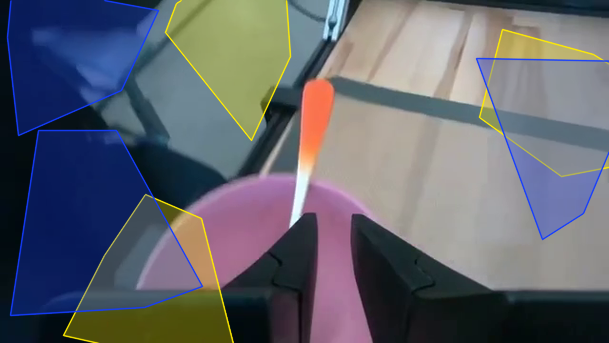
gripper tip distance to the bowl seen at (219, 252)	0.13 m.
